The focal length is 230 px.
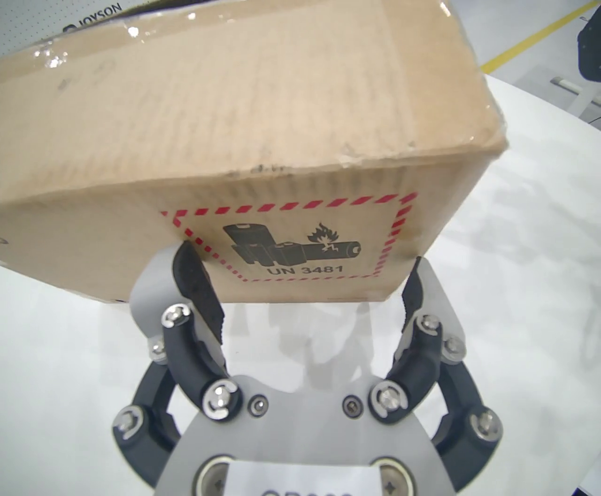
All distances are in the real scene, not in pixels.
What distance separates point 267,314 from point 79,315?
219 mm

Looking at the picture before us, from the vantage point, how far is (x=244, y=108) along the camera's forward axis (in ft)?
0.25

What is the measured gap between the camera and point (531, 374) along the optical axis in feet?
0.57

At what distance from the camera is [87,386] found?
0.20m

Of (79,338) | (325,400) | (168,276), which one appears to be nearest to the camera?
(325,400)

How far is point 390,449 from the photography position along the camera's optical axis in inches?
2.16

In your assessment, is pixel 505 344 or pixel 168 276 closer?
pixel 168 276

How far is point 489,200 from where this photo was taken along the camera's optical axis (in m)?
0.25

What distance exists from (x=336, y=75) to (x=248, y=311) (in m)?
0.20

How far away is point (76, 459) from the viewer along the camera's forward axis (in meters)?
0.17

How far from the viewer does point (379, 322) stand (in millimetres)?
209

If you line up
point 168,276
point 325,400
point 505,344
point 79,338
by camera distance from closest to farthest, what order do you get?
point 325,400
point 168,276
point 505,344
point 79,338

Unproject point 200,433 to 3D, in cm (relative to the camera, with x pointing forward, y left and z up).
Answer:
(5.8, 2.9, -5.0)

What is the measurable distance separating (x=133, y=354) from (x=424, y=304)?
261 millimetres

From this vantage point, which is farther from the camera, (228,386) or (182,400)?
(182,400)

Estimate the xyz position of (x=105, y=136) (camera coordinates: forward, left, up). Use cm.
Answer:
(7.8, 7.5, 4.1)

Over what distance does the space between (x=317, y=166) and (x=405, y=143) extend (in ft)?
0.09

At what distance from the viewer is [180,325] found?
76 millimetres

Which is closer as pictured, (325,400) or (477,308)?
(325,400)

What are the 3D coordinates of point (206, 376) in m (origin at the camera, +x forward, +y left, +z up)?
(0.068, 0.031, -0.040)

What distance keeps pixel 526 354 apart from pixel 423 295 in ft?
0.59

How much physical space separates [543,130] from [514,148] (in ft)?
0.25

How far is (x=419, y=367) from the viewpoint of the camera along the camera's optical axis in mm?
71
